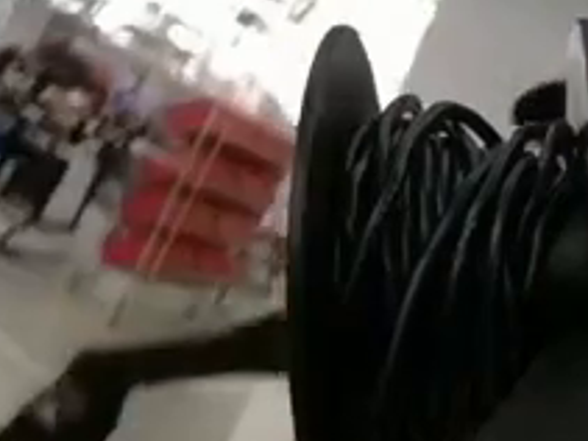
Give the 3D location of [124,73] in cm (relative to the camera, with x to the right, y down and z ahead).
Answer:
(-77.8, -70.2, 461.0)

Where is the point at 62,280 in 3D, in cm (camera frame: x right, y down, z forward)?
(-106.5, 28.5, 469.0)

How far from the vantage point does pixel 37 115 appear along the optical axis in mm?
4740

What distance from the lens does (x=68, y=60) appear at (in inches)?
184.89

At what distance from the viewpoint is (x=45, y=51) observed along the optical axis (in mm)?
4730

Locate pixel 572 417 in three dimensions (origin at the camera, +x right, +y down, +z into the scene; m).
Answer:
(0.024, 0.017, 0.075)

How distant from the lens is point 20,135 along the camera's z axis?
476.1 cm

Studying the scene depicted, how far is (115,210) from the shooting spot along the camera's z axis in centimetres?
461.4

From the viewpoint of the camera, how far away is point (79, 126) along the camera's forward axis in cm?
468.2

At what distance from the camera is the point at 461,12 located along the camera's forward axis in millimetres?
3616

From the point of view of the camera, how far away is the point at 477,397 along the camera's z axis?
11.4 centimetres

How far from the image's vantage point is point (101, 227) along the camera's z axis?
463.1cm

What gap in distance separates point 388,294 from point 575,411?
44mm
